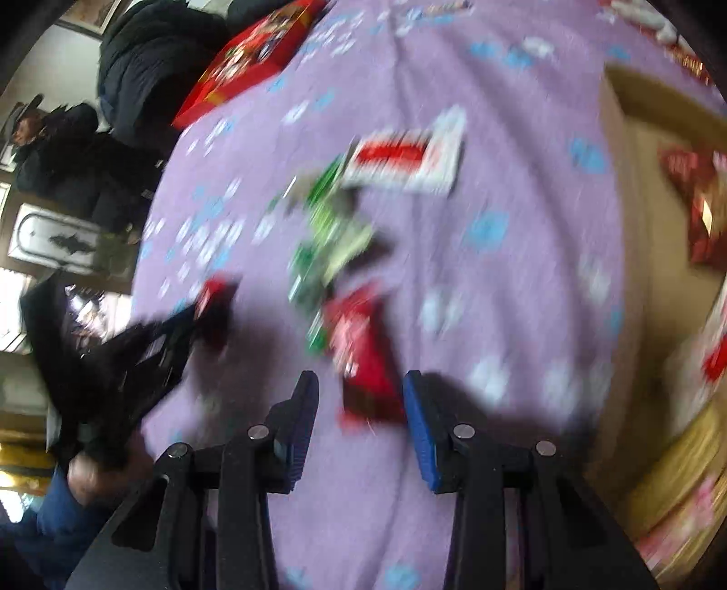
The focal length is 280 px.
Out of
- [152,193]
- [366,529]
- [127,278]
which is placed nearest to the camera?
[366,529]

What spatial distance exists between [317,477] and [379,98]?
0.870ft

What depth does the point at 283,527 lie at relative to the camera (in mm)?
152

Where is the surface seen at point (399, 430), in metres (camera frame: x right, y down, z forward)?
(0.019, 0.063, 0.130)

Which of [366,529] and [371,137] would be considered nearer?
[366,529]

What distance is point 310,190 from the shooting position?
0.521 feet

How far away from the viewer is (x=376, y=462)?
132 millimetres

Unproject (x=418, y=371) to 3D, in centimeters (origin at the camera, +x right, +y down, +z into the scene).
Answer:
(2.5, 2.9, 11.9)

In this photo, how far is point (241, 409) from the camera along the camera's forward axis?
0.601 feet

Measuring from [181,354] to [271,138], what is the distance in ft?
0.671

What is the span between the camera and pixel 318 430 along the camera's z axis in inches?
5.96

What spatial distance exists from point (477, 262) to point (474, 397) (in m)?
0.063

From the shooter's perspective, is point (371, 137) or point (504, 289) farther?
point (371, 137)

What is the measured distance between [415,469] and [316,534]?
94 millimetres

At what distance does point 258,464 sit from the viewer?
0.065 m

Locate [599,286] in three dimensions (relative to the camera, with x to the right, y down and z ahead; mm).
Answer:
(109, -9, 94)

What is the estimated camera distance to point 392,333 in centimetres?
14.0

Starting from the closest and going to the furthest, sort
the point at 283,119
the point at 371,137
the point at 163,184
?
the point at 371,137, the point at 283,119, the point at 163,184

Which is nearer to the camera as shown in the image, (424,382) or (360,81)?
(424,382)

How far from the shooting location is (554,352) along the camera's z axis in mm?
99

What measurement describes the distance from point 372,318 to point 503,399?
7.5cm

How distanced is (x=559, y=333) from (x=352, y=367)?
9.5 centimetres

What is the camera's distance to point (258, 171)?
0.220 meters
